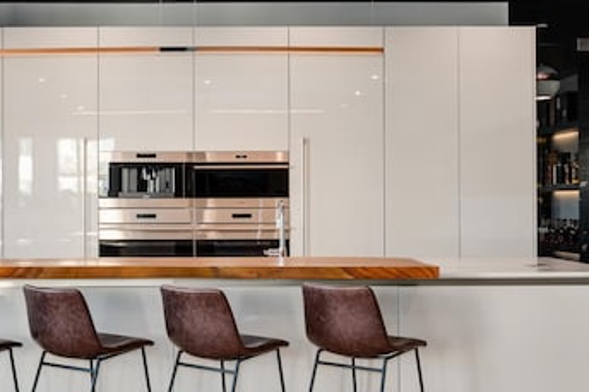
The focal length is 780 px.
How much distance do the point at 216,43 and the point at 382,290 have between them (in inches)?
95.9

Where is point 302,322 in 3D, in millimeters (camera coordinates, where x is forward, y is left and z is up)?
(3928, -36, -635)

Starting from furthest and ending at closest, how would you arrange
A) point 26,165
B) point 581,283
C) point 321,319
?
1. point 26,165
2. point 581,283
3. point 321,319

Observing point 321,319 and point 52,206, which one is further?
point 52,206

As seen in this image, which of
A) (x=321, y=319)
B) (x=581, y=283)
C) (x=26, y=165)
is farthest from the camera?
(x=26, y=165)

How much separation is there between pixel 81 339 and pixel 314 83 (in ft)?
9.53

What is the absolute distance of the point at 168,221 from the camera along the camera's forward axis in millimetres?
5529

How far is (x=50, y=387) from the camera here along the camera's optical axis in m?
3.85

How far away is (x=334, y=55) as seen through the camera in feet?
18.4

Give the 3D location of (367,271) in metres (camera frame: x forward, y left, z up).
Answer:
(3.59, -0.33, -0.34)

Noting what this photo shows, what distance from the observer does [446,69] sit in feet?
18.7

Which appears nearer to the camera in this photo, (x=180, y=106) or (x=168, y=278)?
(x=168, y=278)

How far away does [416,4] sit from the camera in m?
6.06

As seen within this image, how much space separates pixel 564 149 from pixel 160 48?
319cm

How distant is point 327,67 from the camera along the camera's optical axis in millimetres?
5616

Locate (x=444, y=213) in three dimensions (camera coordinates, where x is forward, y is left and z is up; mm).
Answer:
(5654, -1056, -123)

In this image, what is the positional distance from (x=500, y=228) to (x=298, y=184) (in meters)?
1.47

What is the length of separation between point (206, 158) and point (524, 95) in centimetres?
232

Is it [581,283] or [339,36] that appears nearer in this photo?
[581,283]

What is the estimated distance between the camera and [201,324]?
330cm

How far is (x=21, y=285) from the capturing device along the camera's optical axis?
3.78 metres

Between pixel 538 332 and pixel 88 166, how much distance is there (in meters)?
3.18

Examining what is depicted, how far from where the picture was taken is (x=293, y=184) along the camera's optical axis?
559cm
